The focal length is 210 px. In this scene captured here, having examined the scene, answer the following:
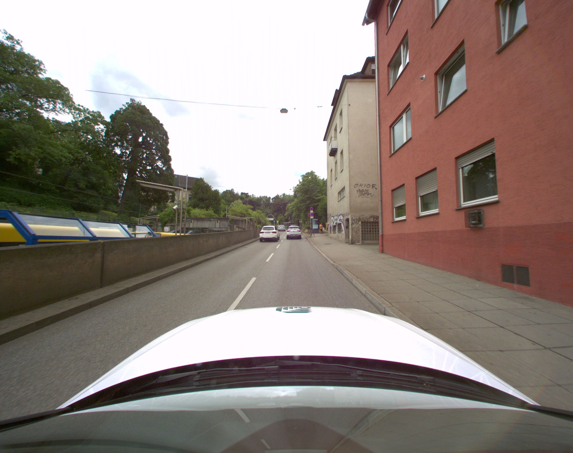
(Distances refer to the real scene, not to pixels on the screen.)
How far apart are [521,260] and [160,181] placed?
39842 millimetres

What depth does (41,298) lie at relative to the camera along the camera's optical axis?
12.2ft

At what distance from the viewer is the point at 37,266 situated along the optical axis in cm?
372

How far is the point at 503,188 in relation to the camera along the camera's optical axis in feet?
14.6

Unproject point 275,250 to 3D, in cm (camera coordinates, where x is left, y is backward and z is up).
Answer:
(96, -1418, -164)

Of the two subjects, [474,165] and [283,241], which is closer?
[474,165]

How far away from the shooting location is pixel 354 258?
9.21 meters

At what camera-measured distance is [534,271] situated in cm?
385

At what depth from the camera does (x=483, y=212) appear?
4.89 m

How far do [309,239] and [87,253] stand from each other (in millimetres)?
18473

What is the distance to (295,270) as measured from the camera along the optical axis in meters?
7.48

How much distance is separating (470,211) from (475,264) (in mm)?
1264

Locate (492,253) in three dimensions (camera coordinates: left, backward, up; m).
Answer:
(-4.38, -4.66, -0.61)

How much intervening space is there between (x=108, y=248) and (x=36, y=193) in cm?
3535

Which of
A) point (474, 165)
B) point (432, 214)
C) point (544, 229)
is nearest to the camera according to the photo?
point (544, 229)

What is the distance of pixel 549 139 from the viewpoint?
12.0 ft

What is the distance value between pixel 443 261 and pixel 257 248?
37.6 feet

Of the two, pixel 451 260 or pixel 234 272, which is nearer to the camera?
pixel 451 260

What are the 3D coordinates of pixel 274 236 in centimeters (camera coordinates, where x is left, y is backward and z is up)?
(154, -2094, -106)

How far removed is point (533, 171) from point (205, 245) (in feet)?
37.4

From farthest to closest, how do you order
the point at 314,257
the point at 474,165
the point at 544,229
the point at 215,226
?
1. the point at 215,226
2. the point at 314,257
3. the point at 474,165
4. the point at 544,229

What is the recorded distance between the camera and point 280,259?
33.5 feet
